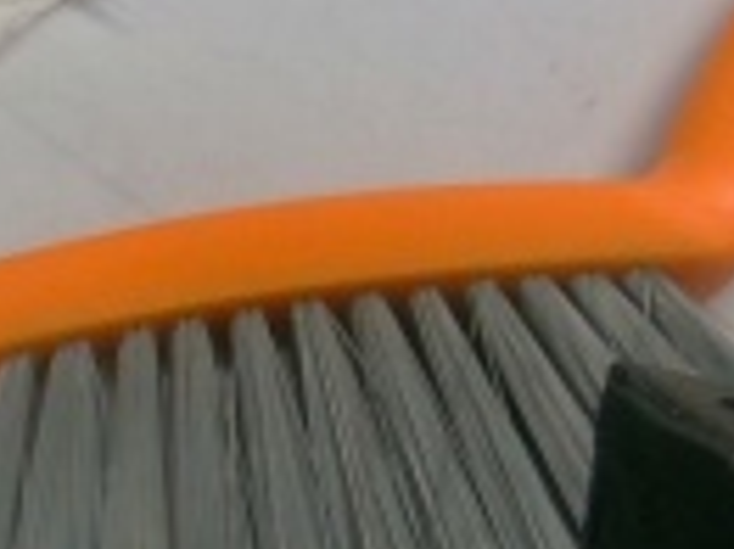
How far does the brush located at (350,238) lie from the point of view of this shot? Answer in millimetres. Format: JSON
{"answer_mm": 166}
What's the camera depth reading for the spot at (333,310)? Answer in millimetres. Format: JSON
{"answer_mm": 165}
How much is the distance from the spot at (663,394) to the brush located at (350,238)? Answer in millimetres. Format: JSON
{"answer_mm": 75}
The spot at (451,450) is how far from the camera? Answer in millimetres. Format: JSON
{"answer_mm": 154}
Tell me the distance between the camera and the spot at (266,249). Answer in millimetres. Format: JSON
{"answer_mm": 162}
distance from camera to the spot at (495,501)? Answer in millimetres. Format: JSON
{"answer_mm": 152}
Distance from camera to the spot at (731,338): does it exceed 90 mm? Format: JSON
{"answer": true}
